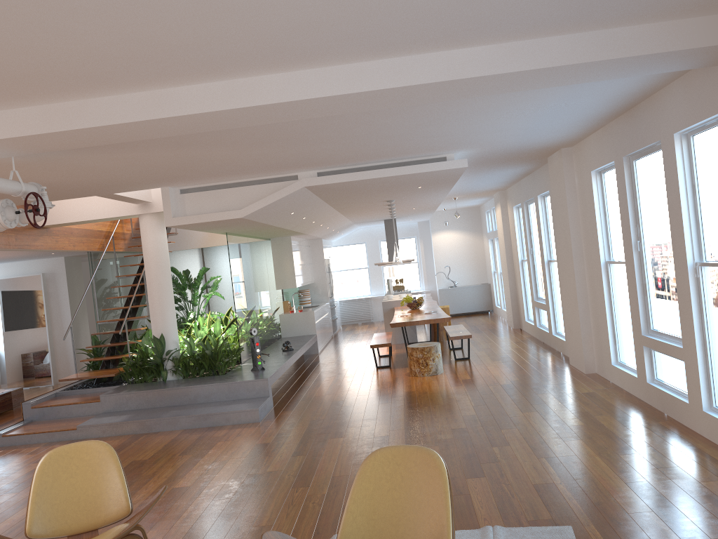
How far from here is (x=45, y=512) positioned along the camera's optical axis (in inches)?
137

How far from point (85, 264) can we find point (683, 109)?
38.1 ft

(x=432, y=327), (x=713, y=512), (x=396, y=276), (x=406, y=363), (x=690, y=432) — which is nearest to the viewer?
(x=713, y=512)

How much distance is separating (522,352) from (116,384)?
5857 mm

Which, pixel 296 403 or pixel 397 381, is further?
pixel 397 381

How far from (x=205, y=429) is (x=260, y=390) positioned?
86 centimetres

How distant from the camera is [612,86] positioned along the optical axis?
15.0 ft

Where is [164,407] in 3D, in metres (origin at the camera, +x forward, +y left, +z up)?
(7.51, 2.35, -1.66)

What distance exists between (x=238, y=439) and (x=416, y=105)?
12.3ft

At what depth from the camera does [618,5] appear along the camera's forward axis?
322cm

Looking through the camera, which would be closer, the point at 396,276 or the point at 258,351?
the point at 258,351

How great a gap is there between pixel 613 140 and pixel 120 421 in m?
6.01

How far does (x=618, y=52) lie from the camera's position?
141 inches

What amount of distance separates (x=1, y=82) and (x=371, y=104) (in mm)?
2113

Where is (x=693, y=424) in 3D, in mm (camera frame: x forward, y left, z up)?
(4955, -2662, -1232)

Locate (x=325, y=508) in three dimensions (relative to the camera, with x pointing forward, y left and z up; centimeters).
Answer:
(421, 23, -162)

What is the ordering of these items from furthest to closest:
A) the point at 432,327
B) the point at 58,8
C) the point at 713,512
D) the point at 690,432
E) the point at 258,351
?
the point at 432,327 → the point at 258,351 → the point at 690,432 → the point at 713,512 → the point at 58,8

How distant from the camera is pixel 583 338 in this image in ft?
24.4

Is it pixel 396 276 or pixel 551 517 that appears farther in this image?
pixel 396 276

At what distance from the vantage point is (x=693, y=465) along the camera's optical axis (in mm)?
4234

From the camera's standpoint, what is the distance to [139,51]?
3.11 metres

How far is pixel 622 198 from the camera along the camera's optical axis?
19.5 feet

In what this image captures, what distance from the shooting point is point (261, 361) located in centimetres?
816
